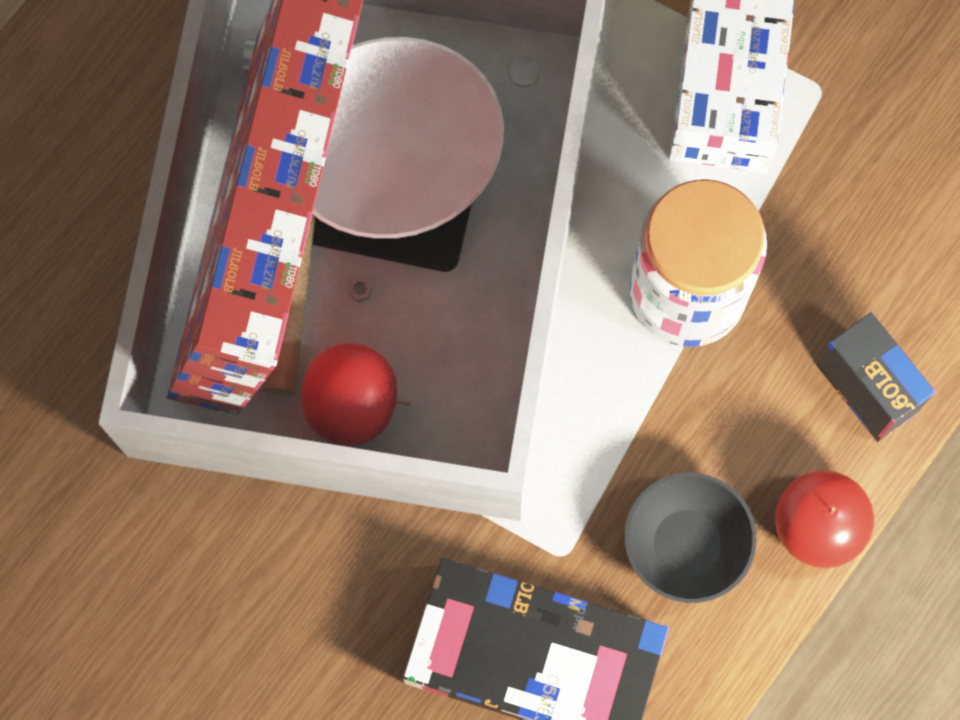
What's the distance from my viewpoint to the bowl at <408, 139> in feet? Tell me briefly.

Measured from the camera, the bowl at <408, 139> is 5.4 ft away.

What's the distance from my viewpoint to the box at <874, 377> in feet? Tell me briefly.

Measured from the camera, the box at <874, 377> is 5.1 ft away.

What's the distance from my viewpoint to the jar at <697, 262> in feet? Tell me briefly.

Measured from the camera, the jar at <697, 262> is 4.9 ft away.

